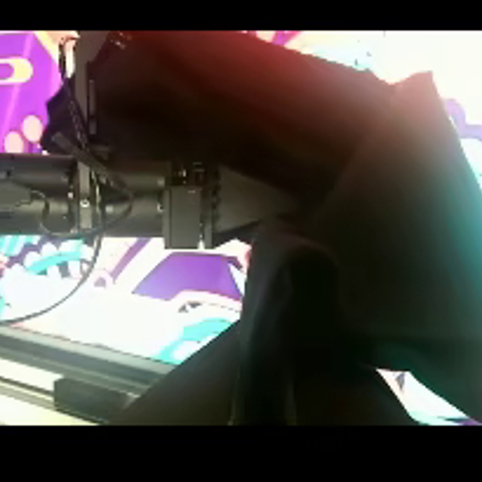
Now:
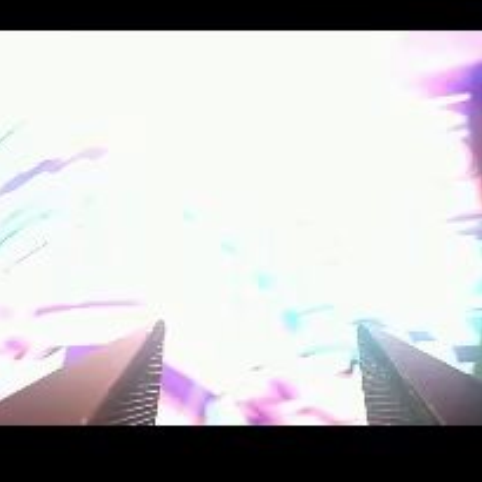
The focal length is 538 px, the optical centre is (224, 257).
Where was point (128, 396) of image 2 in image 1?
on the gripper
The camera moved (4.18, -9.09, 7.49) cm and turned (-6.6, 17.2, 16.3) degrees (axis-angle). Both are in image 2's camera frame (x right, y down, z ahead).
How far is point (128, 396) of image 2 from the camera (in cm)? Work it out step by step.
In image 1: it moves with the camera, so can't triangulate
Depth ≈ 13.1 cm
